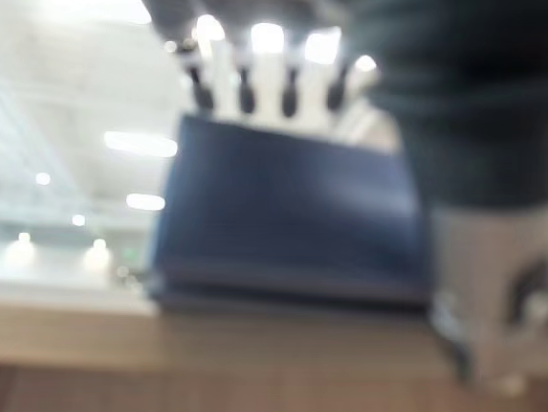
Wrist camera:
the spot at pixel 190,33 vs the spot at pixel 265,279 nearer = The spot at pixel 190,33.
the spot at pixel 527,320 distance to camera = 11 cm.
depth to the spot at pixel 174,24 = 11 cm.
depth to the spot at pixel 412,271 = 15 cm.
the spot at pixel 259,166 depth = 16 cm.
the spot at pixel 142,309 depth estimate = 15 cm.
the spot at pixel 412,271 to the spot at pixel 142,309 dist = 14 cm.
